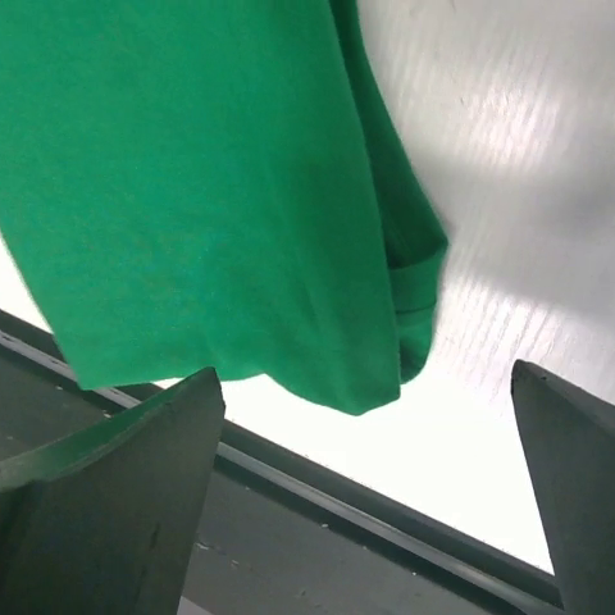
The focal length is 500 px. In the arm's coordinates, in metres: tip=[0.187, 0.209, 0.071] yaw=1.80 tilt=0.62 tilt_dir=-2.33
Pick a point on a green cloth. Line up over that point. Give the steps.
Green cloth: pixel (188, 167)
Spot straight below the gripper: (420, 310)
Error right in the image ≈ -0.097 m
Error up in the image ≈ 0.054 m
Image right, in the arm's axes = (cos(yaw), sin(yaw)) = (cos(1.80), sin(1.80)) = (-0.227, 0.974)
Image up, in the arm's axes = (-sin(yaw), cos(yaw)) = (-0.974, -0.227)
Move = error right × image right + error up × image up = -0.097 × (-0.227, 0.974) + 0.054 × (-0.974, -0.227) = (-0.031, -0.107) m
Target = tip + move = (0.187, 0.209) + (-0.031, -0.107) = (0.156, 0.102) m
Length of the move = √((-0.031)² + (-0.107)²) = 0.111 m
Already lined up (within 0.02 m)? 0.111 ≥ 0.02, so no
